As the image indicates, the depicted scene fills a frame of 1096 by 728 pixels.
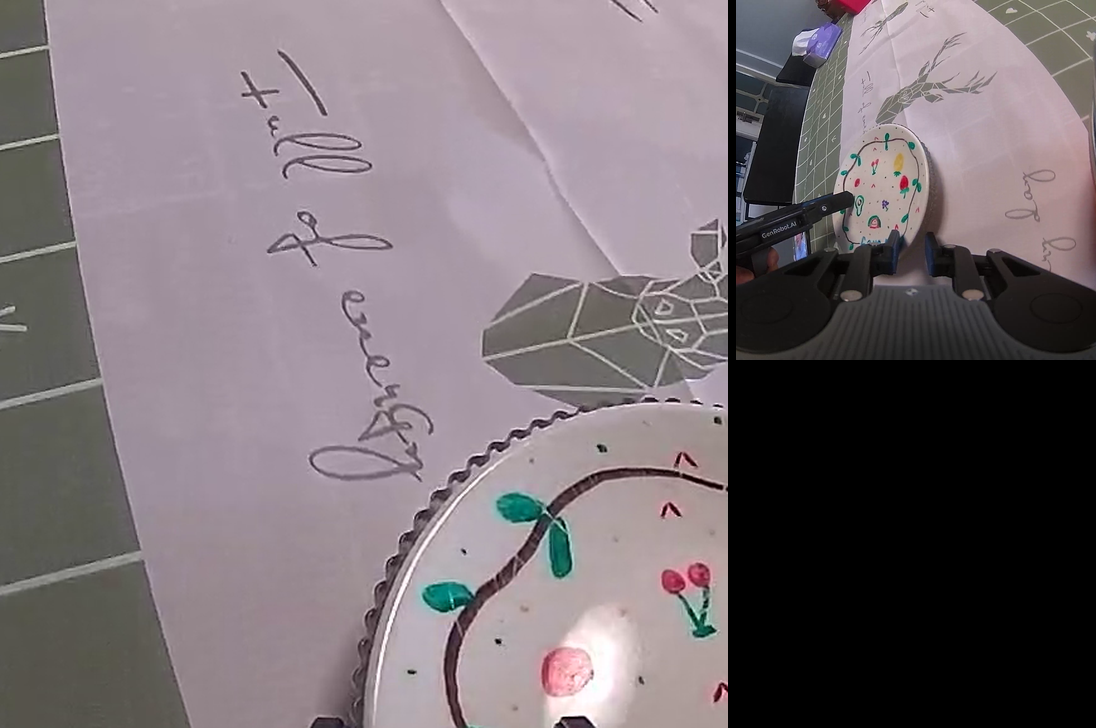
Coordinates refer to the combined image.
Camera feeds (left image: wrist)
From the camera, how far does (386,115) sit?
0.971ft

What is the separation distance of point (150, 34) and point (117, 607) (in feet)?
0.681

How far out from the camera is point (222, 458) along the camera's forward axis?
0.214 metres

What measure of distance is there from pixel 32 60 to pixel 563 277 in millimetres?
191

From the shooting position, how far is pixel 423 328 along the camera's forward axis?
0.800ft

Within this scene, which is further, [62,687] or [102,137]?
[102,137]

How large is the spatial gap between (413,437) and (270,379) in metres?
0.038

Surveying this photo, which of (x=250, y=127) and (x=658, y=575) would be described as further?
(x=250, y=127)

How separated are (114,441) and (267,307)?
0.178 ft

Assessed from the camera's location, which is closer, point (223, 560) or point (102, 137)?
point (223, 560)

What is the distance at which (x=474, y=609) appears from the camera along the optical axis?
17.0 cm

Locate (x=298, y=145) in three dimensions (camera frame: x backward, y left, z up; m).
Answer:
(-0.282, 0.021, 0.067)

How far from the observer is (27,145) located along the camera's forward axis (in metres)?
0.271

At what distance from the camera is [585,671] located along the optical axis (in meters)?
0.168

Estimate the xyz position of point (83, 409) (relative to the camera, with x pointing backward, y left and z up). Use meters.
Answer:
(-0.217, 0.067, -0.009)

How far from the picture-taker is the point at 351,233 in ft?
0.859

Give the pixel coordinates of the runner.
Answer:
[458,95]

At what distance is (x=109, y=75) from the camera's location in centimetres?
29.4
